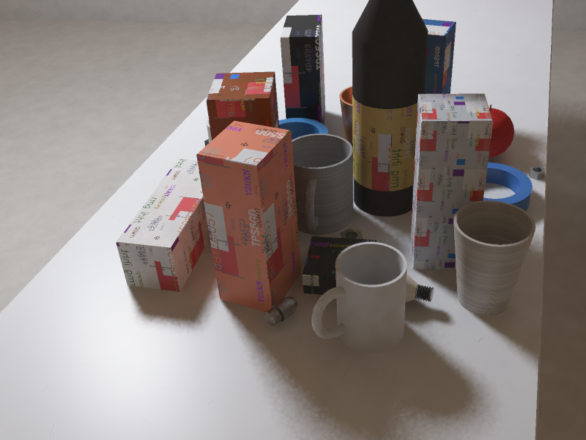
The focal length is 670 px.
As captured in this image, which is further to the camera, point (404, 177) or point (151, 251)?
point (404, 177)

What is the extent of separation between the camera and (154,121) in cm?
256.5

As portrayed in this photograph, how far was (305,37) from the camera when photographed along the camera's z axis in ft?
3.197

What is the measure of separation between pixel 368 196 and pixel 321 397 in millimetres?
313

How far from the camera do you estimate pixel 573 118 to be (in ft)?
7.823

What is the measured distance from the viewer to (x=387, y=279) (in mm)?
709

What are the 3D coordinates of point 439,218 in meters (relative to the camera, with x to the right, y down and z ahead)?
(0.163, -0.002, 0.746)

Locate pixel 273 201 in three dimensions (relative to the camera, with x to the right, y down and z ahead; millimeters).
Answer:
(-20, -19, 684)

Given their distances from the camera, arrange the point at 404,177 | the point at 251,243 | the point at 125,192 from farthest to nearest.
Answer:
1. the point at 125,192
2. the point at 404,177
3. the point at 251,243

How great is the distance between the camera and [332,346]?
69.9 centimetres

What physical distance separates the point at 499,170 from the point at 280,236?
1.199 feet

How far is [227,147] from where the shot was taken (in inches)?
26.20

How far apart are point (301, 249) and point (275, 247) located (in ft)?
0.419

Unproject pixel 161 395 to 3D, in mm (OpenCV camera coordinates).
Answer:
(-129, 172, 659)

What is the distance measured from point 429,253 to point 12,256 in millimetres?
1489

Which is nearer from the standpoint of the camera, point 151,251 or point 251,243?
point 251,243

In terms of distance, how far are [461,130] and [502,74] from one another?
60.7 cm

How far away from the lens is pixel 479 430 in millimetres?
605

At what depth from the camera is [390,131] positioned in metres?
0.809

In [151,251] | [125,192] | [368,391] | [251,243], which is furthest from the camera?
[125,192]

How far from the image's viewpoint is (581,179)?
2064 mm

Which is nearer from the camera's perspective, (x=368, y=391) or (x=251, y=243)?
(x=368, y=391)

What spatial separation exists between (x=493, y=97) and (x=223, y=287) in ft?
2.113
